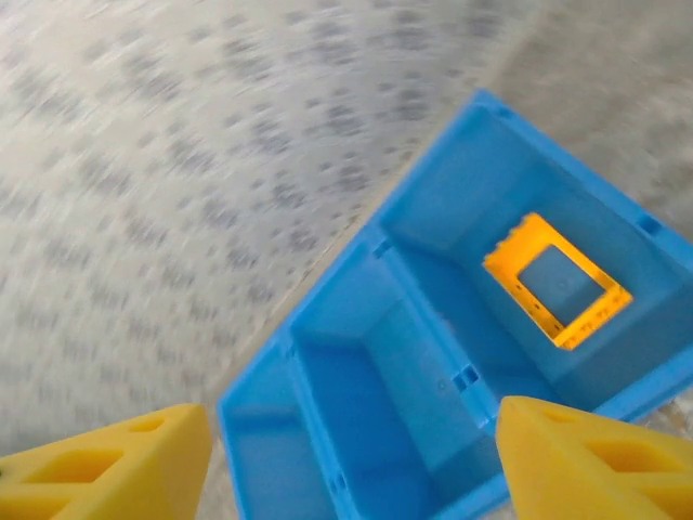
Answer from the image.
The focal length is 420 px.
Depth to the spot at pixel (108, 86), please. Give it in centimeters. 37.3 cm
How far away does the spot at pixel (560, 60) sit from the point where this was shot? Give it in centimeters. 41.6 cm
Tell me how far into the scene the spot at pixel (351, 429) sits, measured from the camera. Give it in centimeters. 39.5 cm
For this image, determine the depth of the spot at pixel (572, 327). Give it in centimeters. 32.0 cm
